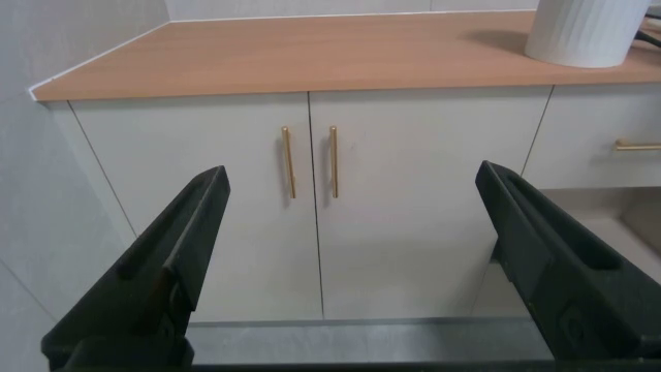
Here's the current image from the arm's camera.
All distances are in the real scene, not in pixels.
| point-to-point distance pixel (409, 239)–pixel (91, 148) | 647 millimeters. |
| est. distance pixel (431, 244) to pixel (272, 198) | 367 millimeters. |
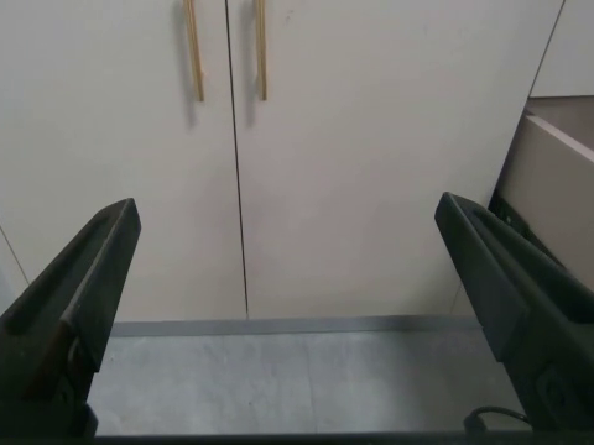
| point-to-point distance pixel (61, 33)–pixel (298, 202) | 392 millimeters. |
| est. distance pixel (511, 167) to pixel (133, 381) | 781 millimeters. |
